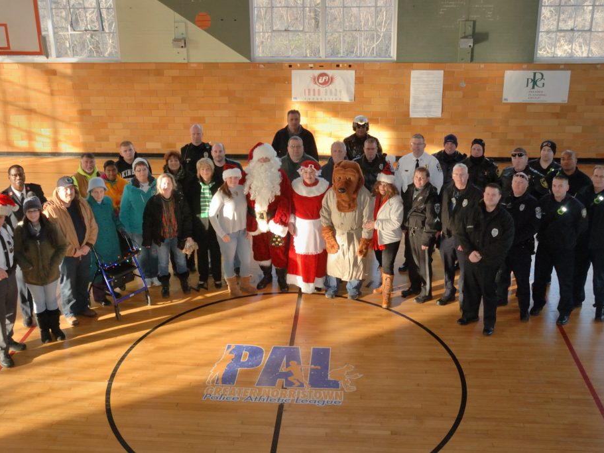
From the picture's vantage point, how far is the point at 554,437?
420cm

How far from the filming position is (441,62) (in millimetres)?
12797

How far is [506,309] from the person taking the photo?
6.25m

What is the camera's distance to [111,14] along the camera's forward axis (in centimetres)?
1314

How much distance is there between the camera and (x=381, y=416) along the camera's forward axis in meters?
4.45

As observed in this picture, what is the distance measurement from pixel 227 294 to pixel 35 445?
2.88 m

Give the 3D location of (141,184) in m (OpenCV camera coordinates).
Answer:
(-1.93, -0.50, 6.50)

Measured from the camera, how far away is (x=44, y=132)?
14.1 m

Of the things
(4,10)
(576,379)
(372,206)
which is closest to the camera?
(576,379)

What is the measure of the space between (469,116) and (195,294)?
29.7 feet

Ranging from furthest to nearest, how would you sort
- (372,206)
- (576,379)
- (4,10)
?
(4,10) → (372,206) → (576,379)

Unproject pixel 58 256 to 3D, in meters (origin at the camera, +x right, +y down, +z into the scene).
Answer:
(-2.40, 0.29, 5.34)

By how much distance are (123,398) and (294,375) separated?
4.95ft

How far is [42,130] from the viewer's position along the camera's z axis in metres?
14.1

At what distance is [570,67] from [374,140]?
27.7 feet

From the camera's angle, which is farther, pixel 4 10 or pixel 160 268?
pixel 4 10

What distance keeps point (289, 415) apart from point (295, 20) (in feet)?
35.4

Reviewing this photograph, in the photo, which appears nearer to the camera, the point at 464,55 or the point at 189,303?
the point at 189,303

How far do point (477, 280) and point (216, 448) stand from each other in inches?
121

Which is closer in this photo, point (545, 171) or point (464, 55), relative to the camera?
point (545, 171)

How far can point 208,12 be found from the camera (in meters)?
12.8

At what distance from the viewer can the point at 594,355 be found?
17.3ft

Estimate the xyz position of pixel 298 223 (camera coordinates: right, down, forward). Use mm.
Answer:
(-46, -30, 6277)
